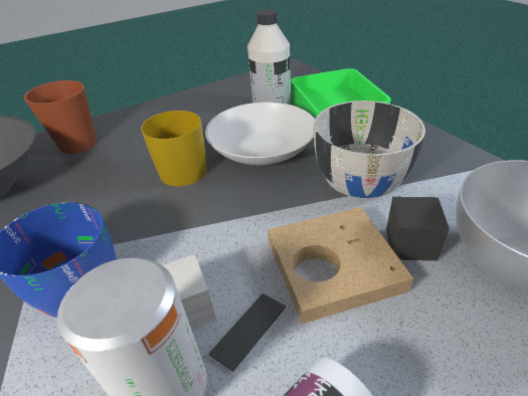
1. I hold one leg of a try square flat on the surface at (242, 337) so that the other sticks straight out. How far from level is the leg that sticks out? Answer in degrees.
90
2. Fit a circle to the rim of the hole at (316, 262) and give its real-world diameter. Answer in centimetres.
5
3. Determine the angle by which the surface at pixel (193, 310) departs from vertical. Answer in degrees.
0
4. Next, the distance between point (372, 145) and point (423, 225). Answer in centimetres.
20
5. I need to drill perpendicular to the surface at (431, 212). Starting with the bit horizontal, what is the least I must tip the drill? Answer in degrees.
90
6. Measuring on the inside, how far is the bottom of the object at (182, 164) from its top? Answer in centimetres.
7
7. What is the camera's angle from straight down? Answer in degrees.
51
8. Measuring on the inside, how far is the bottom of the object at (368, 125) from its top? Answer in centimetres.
7
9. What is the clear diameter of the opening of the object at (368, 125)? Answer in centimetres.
12
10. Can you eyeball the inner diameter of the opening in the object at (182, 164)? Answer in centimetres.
7
